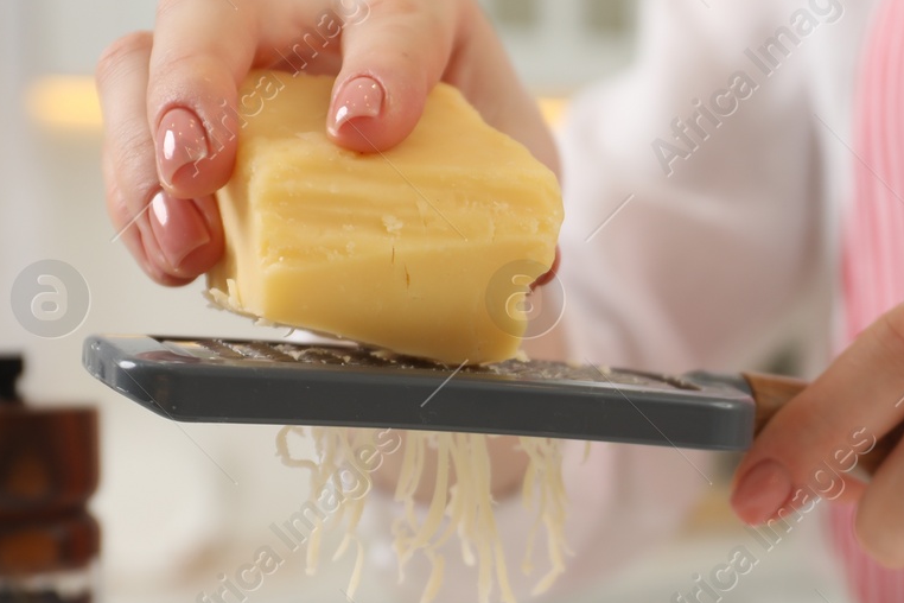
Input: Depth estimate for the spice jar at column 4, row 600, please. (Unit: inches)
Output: About 25.8 in.
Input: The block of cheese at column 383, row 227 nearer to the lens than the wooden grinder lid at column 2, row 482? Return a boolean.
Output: true
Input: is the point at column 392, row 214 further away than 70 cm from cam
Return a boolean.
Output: false
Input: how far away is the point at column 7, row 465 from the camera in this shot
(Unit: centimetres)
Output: The camera is 64.7 cm from the point at column 7, row 465.
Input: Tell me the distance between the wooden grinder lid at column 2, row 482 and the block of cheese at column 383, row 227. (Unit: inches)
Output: They're about 8.0 in apart.
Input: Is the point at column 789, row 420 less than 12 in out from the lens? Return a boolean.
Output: false
